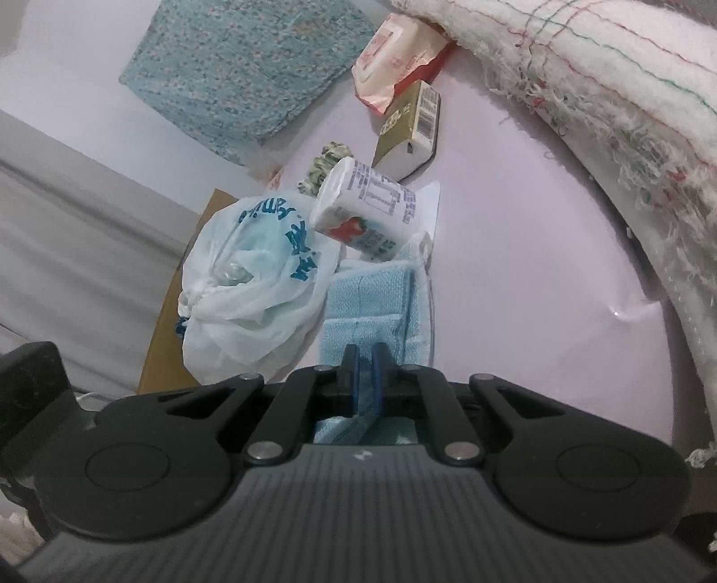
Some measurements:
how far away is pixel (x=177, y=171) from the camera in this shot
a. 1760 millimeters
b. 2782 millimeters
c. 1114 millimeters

a. 1760 millimeters

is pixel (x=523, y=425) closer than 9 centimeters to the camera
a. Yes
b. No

a. Yes

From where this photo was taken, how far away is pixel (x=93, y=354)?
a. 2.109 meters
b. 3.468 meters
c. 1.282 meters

c. 1.282 meters

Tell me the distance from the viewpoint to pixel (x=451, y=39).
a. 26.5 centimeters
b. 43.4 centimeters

a. 26.5 centimeters

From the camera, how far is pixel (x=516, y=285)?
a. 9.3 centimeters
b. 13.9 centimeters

b. 13.9 centimeters

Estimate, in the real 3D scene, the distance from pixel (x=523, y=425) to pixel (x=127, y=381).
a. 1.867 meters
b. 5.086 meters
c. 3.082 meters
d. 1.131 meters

a. 1.867 meters

